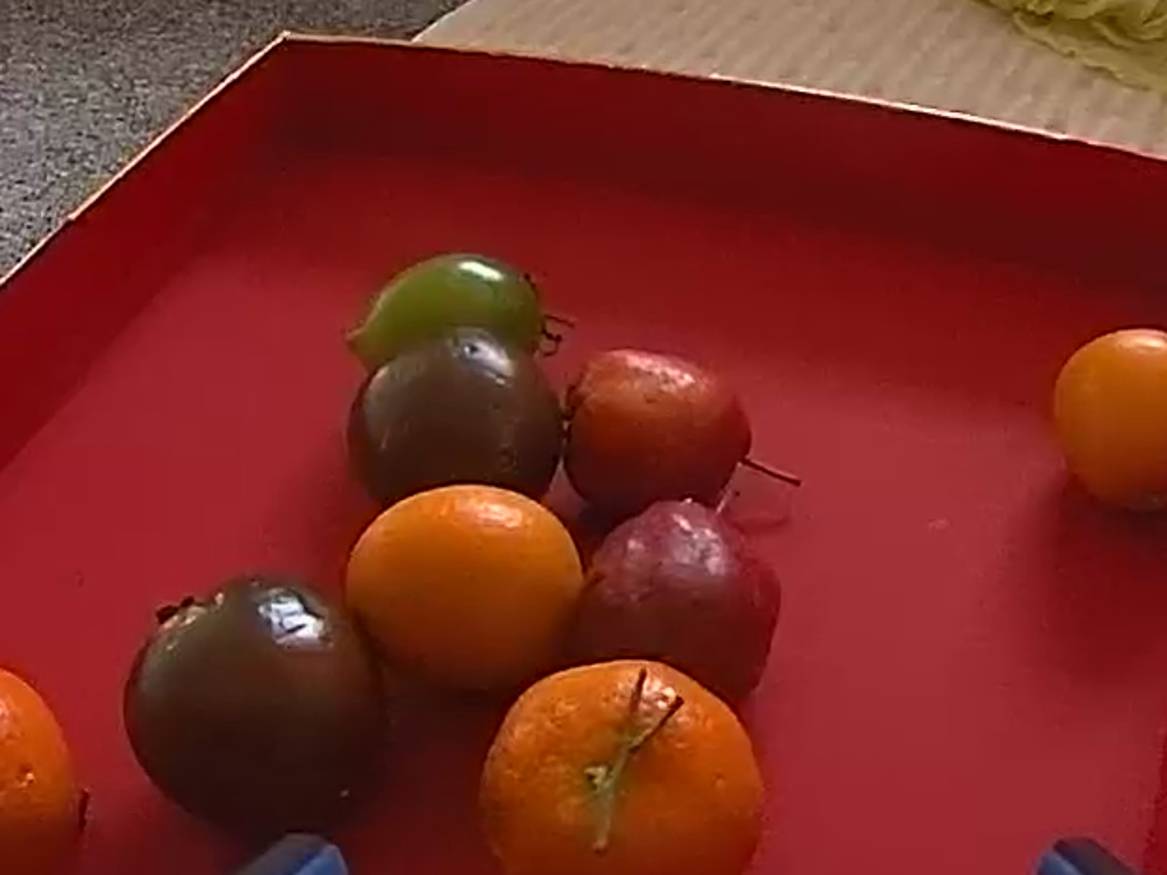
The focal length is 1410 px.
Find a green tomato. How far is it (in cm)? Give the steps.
Position in the image: (437, 295)
Edge pixels: (364, 315), (539, 298)
Apparent size = sqrt((539 - 364)**2 + (315 - 298)**2) = 176 px
Physical size ~ 3.4 cm
Distance from the camera = focal length * physical size / apparent size = 1410 * 3.4 / 176 = 27.2 cm
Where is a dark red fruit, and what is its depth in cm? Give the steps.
Position in the image: (677, 591)
Edge pixels: (591, 572), (779, 615)
Apparent size = sqrt((779 - 591)**2 + (615 - 572)**2) = 193 px
Physical size ~ 2.9 cm
Distance from the camera = focal length * physical size / apparent size = 1410 * 2.9 / 193 = 21.2 cm
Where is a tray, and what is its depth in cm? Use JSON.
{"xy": [999, 667], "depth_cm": 22.7}
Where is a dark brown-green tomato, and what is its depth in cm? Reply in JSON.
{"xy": [250, 709], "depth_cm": 19.6}
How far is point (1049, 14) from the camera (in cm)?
37.5
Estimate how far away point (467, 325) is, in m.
0.258
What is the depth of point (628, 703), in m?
0.184
